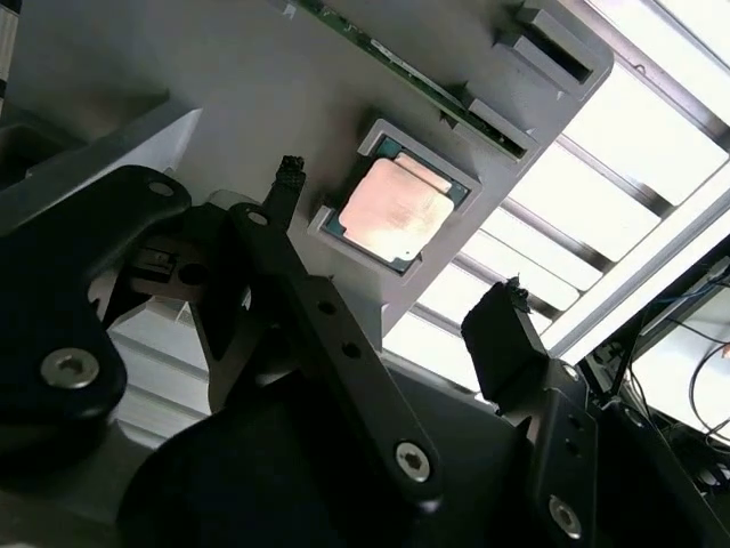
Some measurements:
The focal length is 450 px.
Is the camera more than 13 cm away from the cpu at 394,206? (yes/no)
Yes.

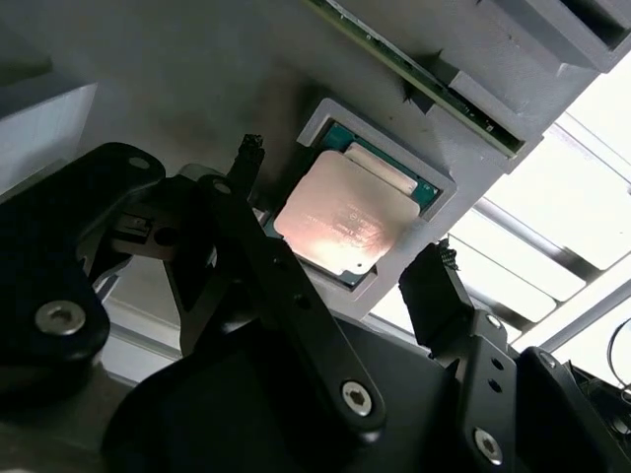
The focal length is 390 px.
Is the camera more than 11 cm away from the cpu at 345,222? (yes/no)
Yes.

